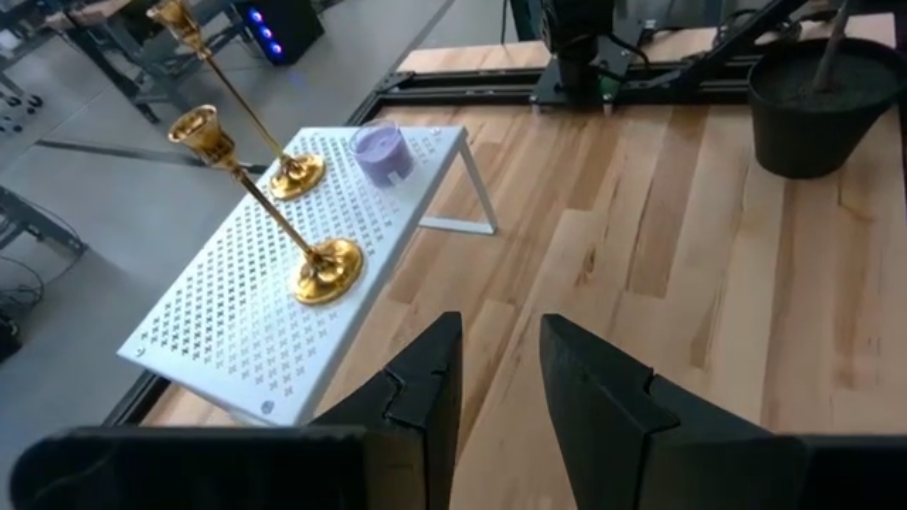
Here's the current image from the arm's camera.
**To slide the tall candle stick holder at (301,174) away from the centre of the photo, which side of it should I push, right or left?
Options: left | right**
right

**In a 1x2 grid whose cells are indexed by increasing x, which cell contains the gold stem at (237,172), column 1 or column 0?
Options: column 0 | column 1**
column 0

**When listing objects in order starting from the image's left edge, does the gold stem at (237,172) come after or before the gripper?
Options: before | after**
before

